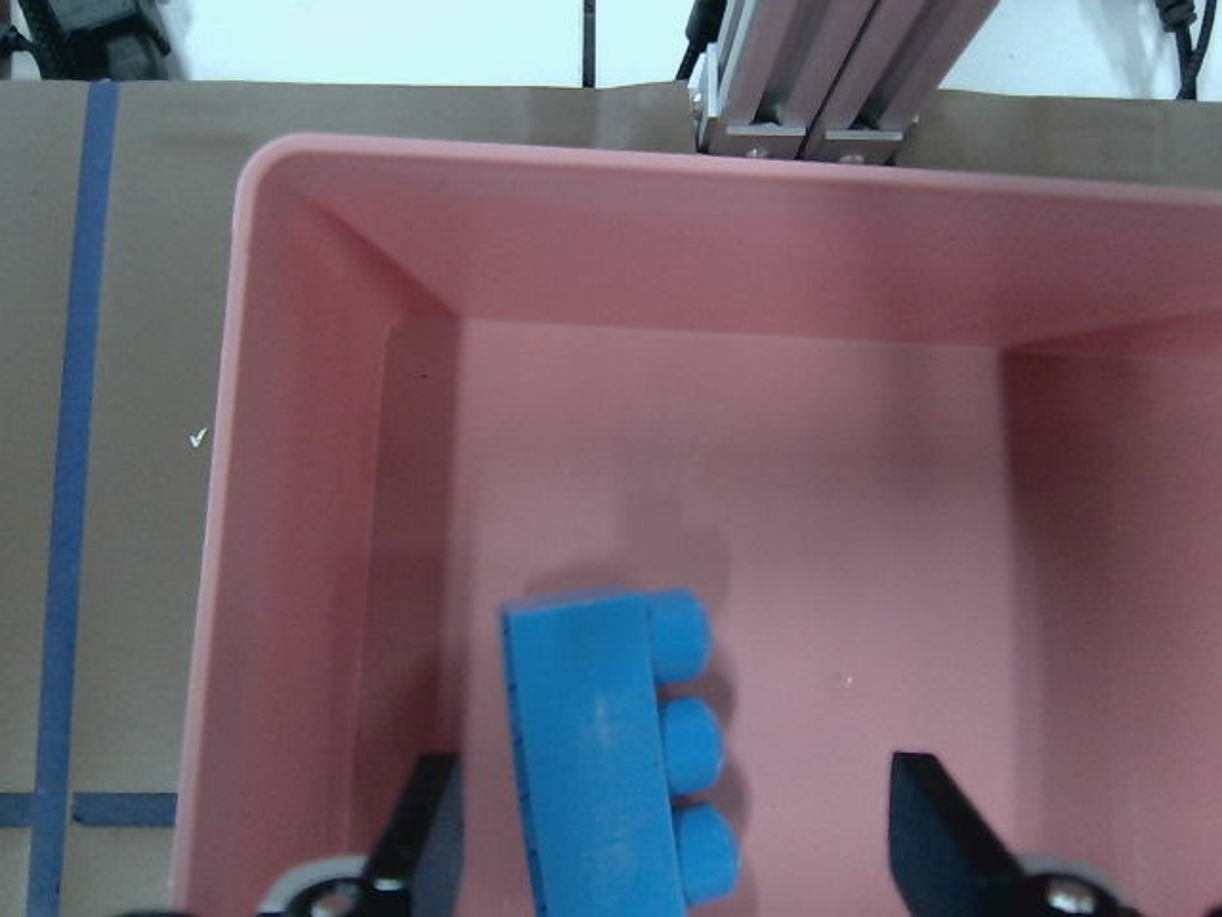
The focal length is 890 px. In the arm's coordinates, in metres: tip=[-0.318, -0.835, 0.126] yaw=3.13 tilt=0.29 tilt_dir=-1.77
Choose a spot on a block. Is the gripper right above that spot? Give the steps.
Block: at (604, 753)
Going straight down, the gripper lands at: (646, 721)
Offset right in the image: about -0.012 m
Offset up in the image: about -0.008 m
Image right, in the arm's axes = (cos(yaw), sin(yaw)) = (cos(3.13), sin(3.13)) = (-1.000, 0.012)
Image up, in the arm's axes = (-sin(yaw), cos(yaw)) = (-0.012, -1.000)
Move = offset right * image right + offset up * image up = -0.012 * (-1.000, 0.012) + (-0.008) * (-0.012, -1.000) = (0.012, 0.008) m
Goal = tip + move = (-0.318, -0.835) + (0.012, 0.008) = (-0.306, -0.827) m
Distance to move = sqrt(0.012^2 + 0.008^2) = 0.014 m
Lined up (within 0.02 m)? 0.014 < 0.02, so yes
